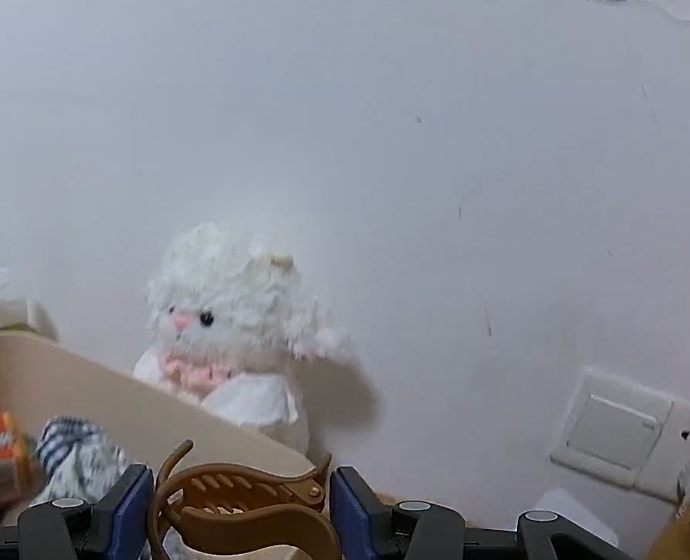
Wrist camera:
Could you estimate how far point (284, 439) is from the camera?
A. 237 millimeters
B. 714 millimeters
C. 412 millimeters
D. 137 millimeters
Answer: C.
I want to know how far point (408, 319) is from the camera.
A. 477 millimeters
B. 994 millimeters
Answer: A.
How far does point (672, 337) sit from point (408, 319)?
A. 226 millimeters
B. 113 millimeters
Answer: A.
